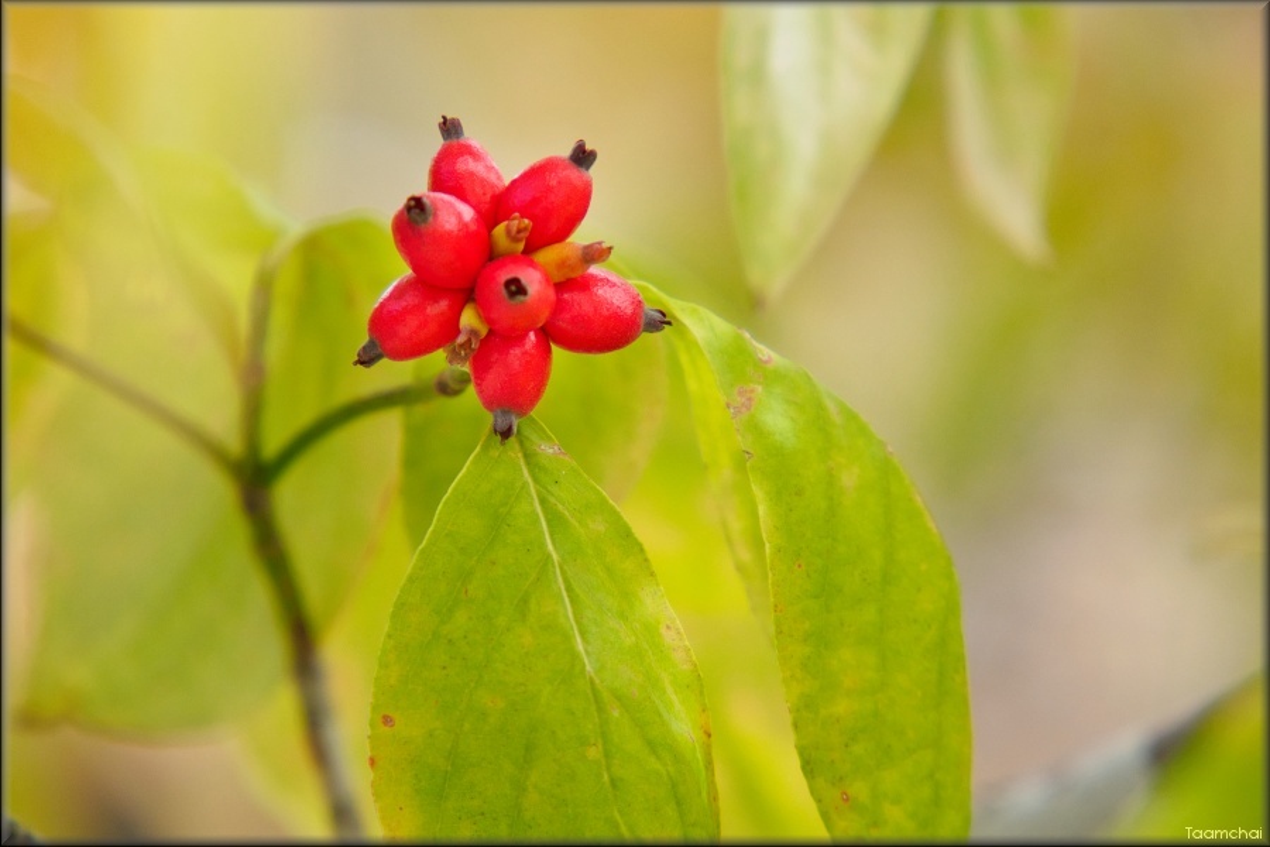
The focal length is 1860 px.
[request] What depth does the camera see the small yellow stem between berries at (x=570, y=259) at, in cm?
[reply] Maybe 18.7 centimetres.
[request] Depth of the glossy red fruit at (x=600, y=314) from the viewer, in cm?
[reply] It's about 18.5 centimetres away.
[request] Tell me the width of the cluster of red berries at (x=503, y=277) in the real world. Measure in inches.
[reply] My estimate is 1.1 inches.
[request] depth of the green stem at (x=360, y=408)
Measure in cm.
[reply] I'd say 21.8 centimetres.
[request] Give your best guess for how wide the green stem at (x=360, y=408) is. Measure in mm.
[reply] About 2 millimetres.
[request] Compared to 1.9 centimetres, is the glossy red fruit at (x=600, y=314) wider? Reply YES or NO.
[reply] NO
